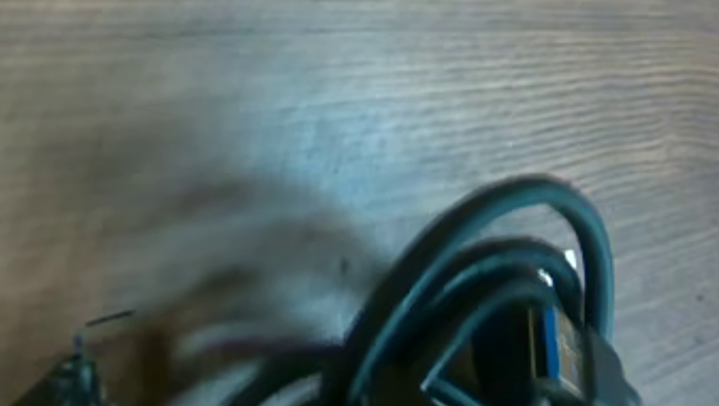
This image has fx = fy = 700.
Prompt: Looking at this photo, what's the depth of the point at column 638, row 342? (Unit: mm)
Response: 248

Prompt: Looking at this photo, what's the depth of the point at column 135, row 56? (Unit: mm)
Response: 124

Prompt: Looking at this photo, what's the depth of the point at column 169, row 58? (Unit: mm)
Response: 129

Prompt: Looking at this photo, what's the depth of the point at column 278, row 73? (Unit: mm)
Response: 147

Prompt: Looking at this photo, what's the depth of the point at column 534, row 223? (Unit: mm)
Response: 211

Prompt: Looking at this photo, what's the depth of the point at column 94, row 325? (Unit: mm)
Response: 122

